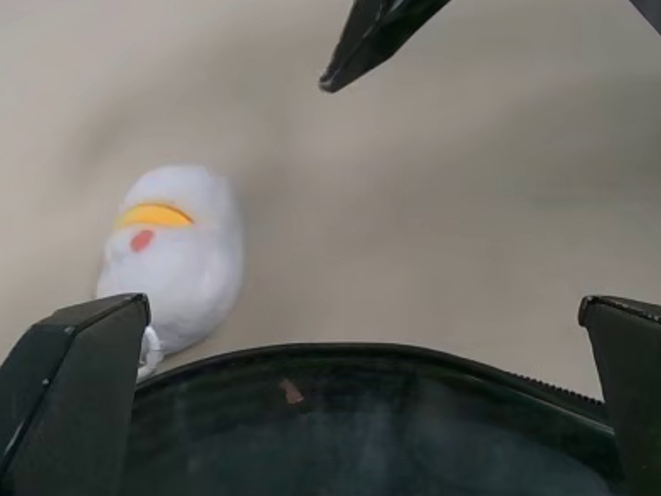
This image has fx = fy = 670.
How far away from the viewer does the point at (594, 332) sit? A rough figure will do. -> 0.10m.
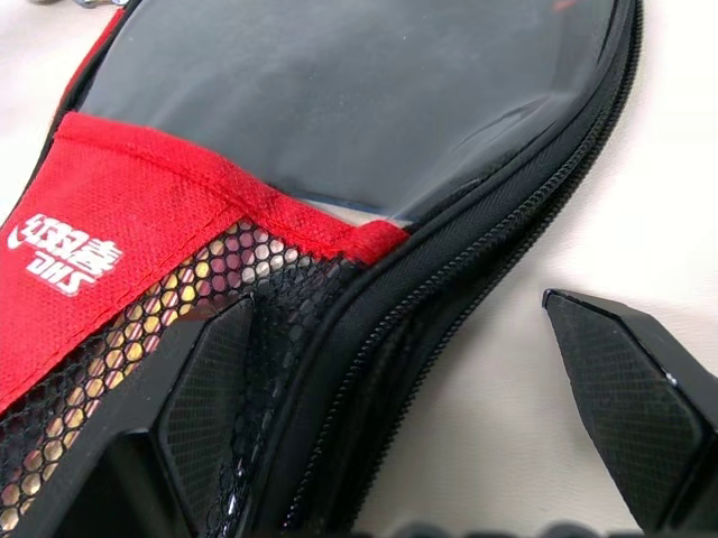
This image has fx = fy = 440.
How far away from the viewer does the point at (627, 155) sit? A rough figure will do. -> 0.11m.
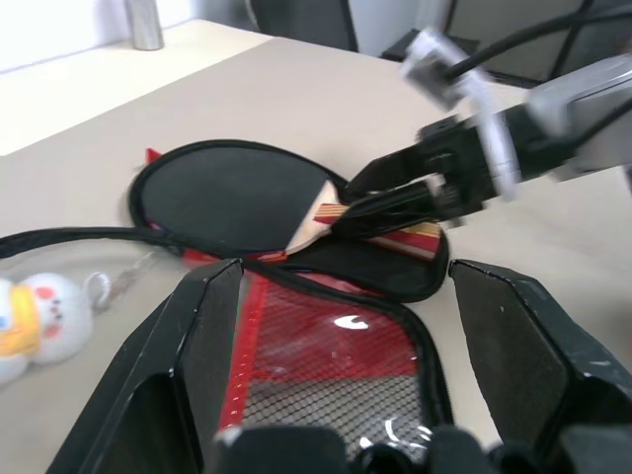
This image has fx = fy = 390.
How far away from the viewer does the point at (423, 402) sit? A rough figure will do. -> 0.21m.
